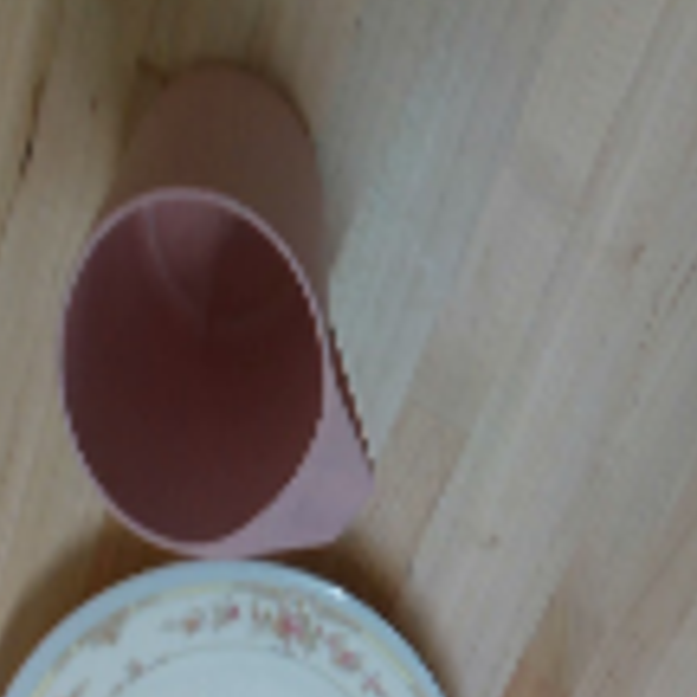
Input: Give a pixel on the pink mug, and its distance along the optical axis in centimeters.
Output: (222, 332), 33.3 centimeters
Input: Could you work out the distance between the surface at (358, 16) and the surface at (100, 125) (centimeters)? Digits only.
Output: 10.7
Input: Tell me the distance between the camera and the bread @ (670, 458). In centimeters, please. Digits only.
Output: not found
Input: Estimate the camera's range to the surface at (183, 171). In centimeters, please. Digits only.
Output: 24.3
